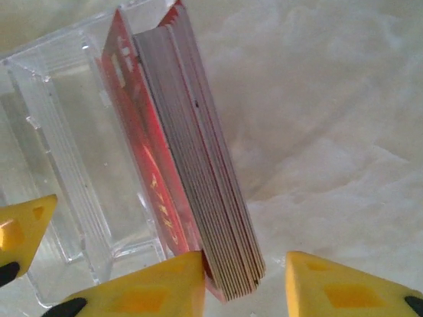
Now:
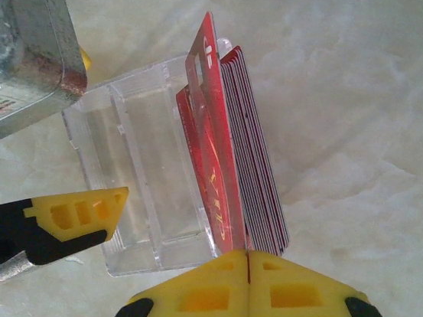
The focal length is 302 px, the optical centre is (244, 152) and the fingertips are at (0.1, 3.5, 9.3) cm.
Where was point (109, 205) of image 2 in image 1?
[24, 225]
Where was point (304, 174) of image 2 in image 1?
[282, 165]
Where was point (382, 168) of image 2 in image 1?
[372, 154]
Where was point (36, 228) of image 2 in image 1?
out of view
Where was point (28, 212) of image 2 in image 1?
out of view
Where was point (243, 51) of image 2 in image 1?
[189, 9]
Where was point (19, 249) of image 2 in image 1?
out of view
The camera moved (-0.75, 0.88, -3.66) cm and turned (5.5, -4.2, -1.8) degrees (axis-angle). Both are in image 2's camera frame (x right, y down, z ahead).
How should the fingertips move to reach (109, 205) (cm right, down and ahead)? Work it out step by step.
Match in image 1: (24, 225)
Lens distortion: small
With the camera's turn undone = (24, 225) rotated by (-5.5, 4.2, 1.8) degrees = (49, 246)
Parallax in x = 49 − 109 = -60 px
Pixels from centre = 49 − 244 = -195 px
Depth = (focal length × move right − pixels from centre × move ahead) ÷ parallax = (302 × (-0.75) − (-195) × (-3.66)) ÷ (-60) = (-226.5 − 713.7) ÷ (-60) = -940.2 ÷ (-60) = 15.7 cm
Right of the camera = (x − centre x) × depth ÷ focal length = (109 − 244) × 15.7 ÷ 302 = -7.0 cm
Down from the camera = (y − centre y) × depth ÷ focal length = (205 − 152) × 15.7 ÷ 302 = 2.8 cm
Offset = (right, down, depth) − fingertips = (-7.0, 2.8, 15.7) − (0.1, 3.5, 9.3) = (-7.1, -0.7, 6.4) cm
Between the fingers? no
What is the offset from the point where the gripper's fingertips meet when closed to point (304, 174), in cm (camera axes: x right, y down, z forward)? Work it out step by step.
Match in image 1: (282, 165)
Lens distortion: small
With the camera's turn undone = (282, 165) rotated by (-5.5, 4.2, 1.8) degrees = (304, 196)
Parallax in y = 196 − 174 = 22 px
Pixels from centre = 196 − 152 = 44 px
Depth = (focal length × move down − pixels from centre × move ahead) ÷ parallax = (302 × 0.88 − 44 × (-3.66)) ÷ 22 = (265.76 − (-161.04)) ÷ 22 = 426.8 ÷ 22 = 19.4 cm
Right of the camera = (x − centre x) × depth ÷ focal length = (304 − 244) × 19.4 ÷ 302 = 3.9 cm
Down from the camera = (y − centre y) × depth ÷ focal length = (174 − 152) × 19.4 ÷ 302 = 1.4 cm
Offset = (right, down, depth) − fingertips = (3.9, 1.4, 19.4) − (0.1, 3.5, 9.3) = (3.8, -2.1, 10.1) cm
Between the fingers? no
